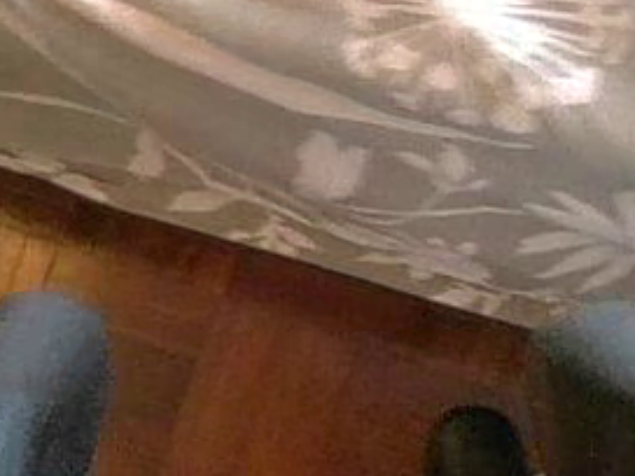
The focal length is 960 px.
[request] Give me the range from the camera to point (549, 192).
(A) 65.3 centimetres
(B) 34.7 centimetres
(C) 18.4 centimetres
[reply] (B) 34.7 centimetres
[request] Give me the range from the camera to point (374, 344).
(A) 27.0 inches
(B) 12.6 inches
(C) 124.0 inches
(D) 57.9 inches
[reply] (A) 27.0 inches
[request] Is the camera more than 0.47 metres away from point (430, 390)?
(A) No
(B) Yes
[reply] (B) Yes
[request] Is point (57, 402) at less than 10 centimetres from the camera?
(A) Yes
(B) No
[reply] (A) Yes
